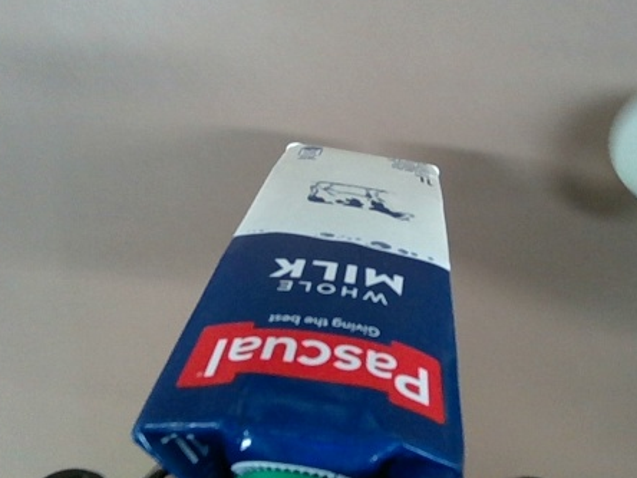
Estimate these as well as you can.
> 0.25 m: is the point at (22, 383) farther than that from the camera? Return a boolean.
True
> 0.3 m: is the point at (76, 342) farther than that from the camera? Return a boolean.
True
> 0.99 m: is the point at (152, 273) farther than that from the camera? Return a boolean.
False
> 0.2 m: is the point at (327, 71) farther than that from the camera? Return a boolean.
True
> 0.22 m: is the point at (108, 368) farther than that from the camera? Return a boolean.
True
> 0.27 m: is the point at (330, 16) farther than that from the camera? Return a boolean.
True
